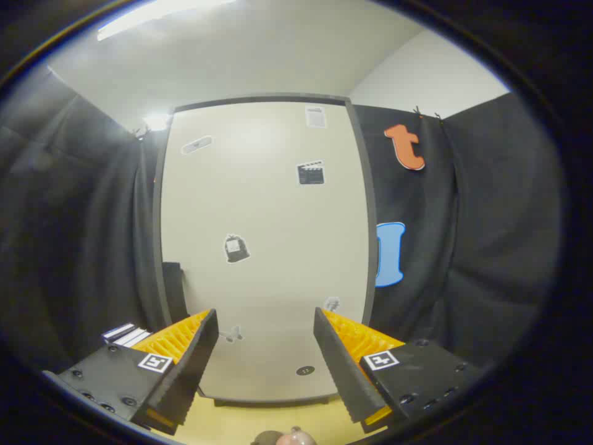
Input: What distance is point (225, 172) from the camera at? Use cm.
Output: It's 29.0 centimeters away.
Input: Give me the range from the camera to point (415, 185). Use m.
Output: Around 0.793 meters.
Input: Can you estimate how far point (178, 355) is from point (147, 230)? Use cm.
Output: Somewhere around 91.9 centimeters.
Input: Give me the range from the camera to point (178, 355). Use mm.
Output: Around 65 millimeters.
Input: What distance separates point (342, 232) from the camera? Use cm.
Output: About 30.9 centimeters from the camera.
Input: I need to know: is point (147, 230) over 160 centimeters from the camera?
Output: No.
